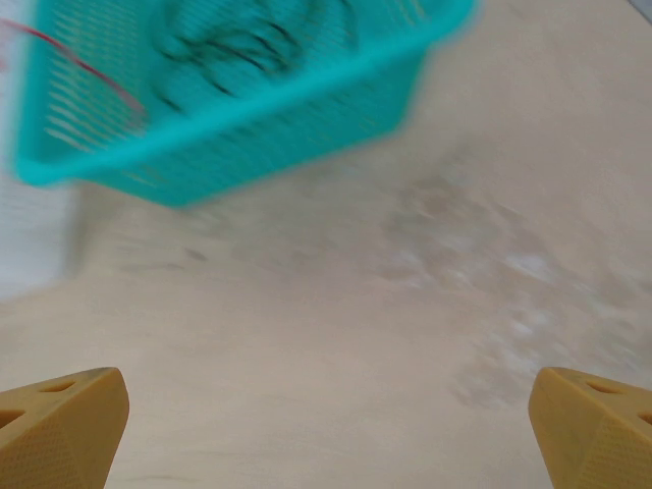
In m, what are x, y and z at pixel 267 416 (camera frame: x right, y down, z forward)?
(-0.033, 0.102, 0.234)

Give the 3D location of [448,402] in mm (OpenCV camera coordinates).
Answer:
(68, 87, 217)

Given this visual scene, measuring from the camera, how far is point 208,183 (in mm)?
276

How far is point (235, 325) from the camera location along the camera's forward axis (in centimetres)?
26.2

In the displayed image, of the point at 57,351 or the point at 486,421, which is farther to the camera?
the point at 57,351

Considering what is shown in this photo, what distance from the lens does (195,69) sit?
0.37 metres

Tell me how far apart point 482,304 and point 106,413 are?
203 mm

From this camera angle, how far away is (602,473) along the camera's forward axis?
71 mm

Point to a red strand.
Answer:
[82, 63]

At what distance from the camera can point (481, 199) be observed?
26.0 centimetres

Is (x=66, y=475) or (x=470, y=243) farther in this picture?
(x=470, y=243)

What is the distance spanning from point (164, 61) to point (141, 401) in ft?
1.00

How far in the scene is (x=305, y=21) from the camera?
361 millimetres

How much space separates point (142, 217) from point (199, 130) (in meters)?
0.15

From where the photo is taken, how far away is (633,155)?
250 millimetres

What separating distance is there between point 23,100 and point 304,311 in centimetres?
20.8

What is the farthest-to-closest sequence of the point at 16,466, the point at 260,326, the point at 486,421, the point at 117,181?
the point at 260,326 > the point at 117,181 > the point at 486,421 > the point at 16,466

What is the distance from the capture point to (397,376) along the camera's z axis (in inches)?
8.97
